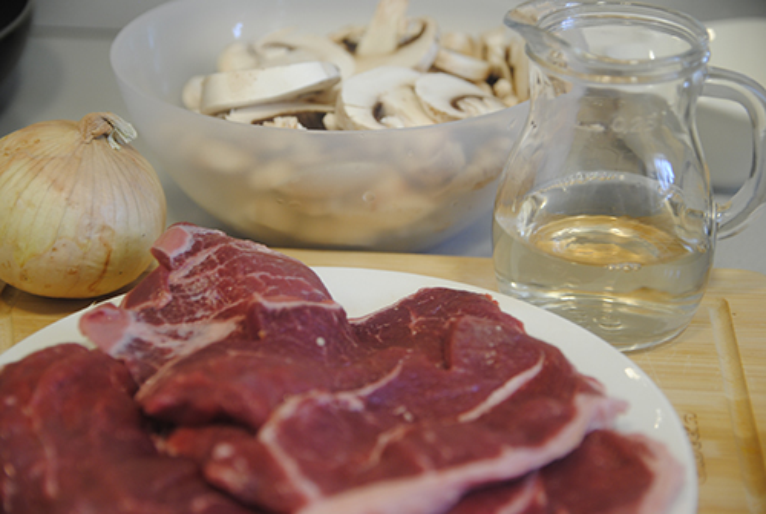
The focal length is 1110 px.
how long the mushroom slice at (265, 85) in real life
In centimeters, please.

5.7

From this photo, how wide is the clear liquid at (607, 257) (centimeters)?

7.7

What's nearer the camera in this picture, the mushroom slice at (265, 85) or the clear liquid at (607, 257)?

clear liquid

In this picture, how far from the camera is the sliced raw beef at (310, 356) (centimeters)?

33.7

